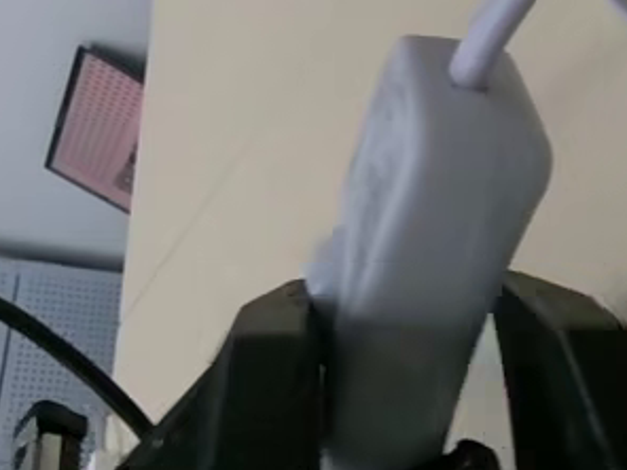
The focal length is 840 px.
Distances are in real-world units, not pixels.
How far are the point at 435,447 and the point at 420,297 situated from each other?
2.0cm

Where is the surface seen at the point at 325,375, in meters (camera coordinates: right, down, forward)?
(0.001, 0.015, 0.089)

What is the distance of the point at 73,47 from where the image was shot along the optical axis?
82.8 cm

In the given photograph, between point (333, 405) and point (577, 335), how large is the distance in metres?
0.029

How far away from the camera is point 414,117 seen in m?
0.074

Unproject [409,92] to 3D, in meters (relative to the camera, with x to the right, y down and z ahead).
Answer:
(0.009, -0.013, 0.076)

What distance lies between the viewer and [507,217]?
7.6 cm

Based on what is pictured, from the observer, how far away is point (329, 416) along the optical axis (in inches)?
3.58

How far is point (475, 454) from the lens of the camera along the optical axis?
8.8 centimetres

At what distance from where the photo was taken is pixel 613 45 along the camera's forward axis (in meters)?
0.168

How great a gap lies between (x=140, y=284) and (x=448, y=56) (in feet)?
1.871

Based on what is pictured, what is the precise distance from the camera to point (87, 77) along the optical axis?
838 millimetres

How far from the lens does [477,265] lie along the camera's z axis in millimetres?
79

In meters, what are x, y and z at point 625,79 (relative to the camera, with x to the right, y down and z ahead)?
(0.061, -0.031, 0.163)

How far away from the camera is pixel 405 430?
0.293 feet
